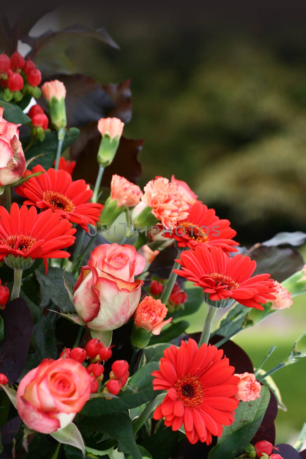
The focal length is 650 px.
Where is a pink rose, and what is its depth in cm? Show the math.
Position in the image: (109, 287)
Endpoints: (93, 329), (124, 245)
Size in the image = sqrt((124 - 93)**2 + (329 - 245)**2) = 90 px
Real size ~ 7.4 cm
Depth = focal length * real size / size in the image = 650 * 7.4 / 90 = 53.4 cm
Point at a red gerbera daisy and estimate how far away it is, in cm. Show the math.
Position in the image: (226, 276)
Endpoints: (176, 260), (275, 297)
Size in the image = sqrt((275 - 176)**2 + (297 - 260)**2) = 106 px
Real size ~ 9.4 cm
Depth = focal length * real size / size in the image = 650 * 9.4 / 106 = 57.6 cm
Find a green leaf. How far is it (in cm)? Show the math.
Position in the image: (127, 397)
Endpoints: (88, 416), (158, 369)
Size in the image = sqrt((158 - 88)**2 + (416 - 369)**2) = 84 px
Real size ~ 6.6 cm
Depth = focal length * real size / size in the image = 650 * 6.6 / 84 = 51.1 cm
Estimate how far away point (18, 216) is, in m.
0.574
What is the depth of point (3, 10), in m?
0.755
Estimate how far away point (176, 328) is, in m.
0.756
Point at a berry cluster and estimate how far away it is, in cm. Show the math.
Position in the image: (97, 367)
Endpoints: (66, 348), (124, 384)
Size in the image = sqrt((124 - 66)**2 + (384 - 348)**2) = 68 px
Real size ~ 5.3 cm
Depth = focal length * real size / size in the image = 650 * 5.3 / 68 = 50.7 cm
